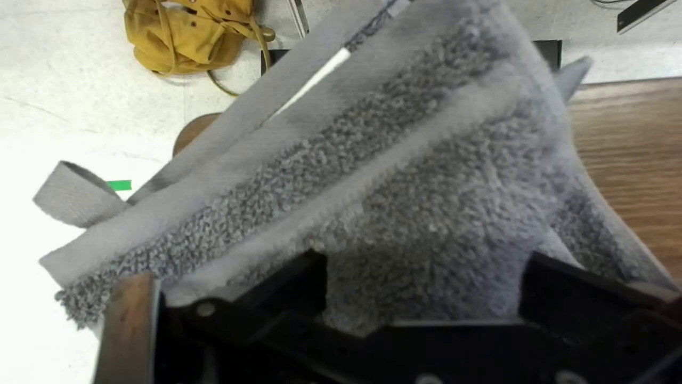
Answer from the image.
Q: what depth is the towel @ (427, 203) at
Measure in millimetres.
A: 114 millimetres
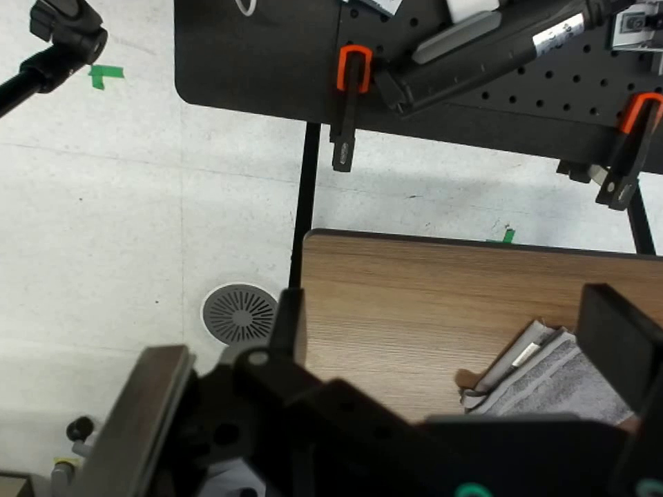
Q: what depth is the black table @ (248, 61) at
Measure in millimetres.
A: 469 millimetres
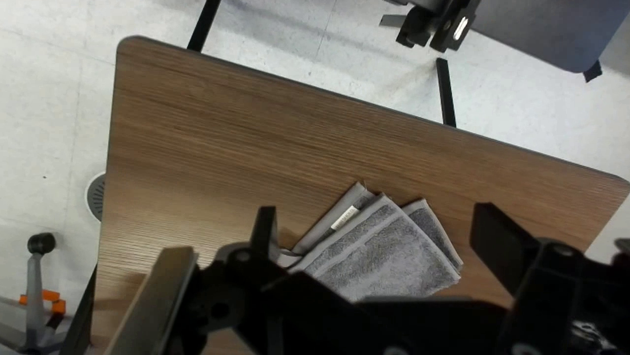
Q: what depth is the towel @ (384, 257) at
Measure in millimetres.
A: 486 millimetres
